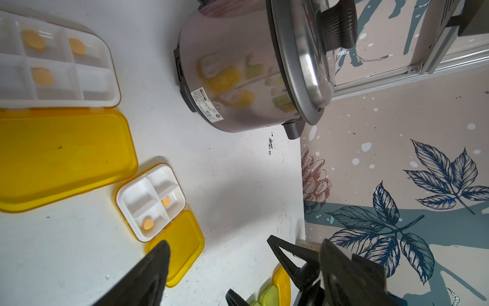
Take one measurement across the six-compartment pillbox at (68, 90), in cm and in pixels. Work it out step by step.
True size ≈ 14.0 cm
Opposite edges: (68, 28), (68, 196)
Size in pixels = 196 - 28 = 168 px
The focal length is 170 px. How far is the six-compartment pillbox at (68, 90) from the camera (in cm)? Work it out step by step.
Distance from the camera = focal length · true size / size in pixels = 170 · 14.0 / 168 = 14.2 cm
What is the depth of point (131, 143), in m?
0.19
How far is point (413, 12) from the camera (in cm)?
39.6
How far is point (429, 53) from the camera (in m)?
0.48
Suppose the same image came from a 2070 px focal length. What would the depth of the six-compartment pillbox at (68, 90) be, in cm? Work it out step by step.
Distance from the camera = focal length · true size / size in pixels = 2070 · 14.0 / 168 = 172.5 cm
